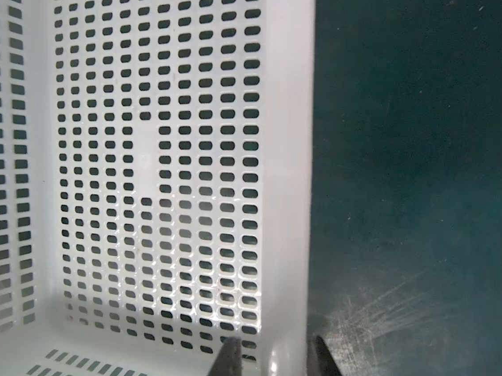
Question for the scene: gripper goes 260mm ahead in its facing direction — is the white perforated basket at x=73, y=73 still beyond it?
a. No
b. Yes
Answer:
a.
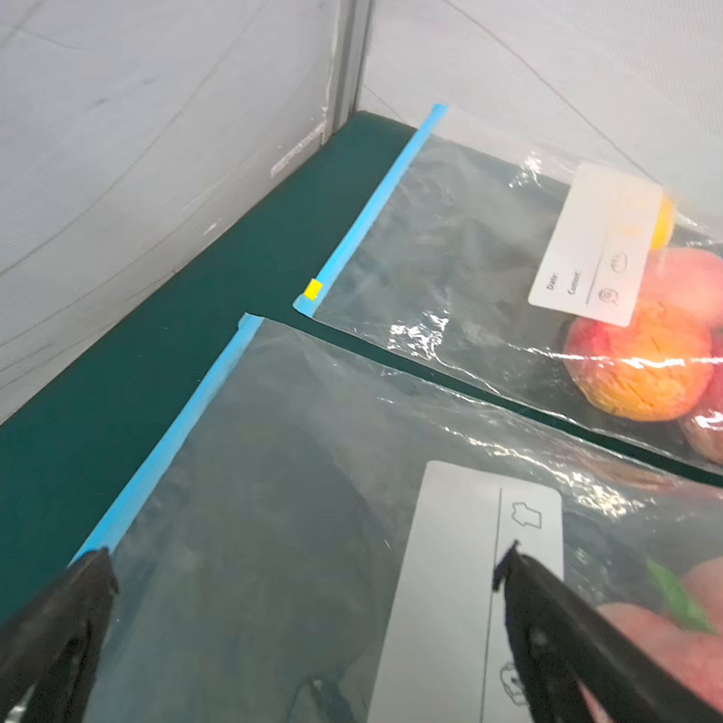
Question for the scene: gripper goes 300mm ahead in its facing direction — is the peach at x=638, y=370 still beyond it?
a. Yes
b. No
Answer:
b.
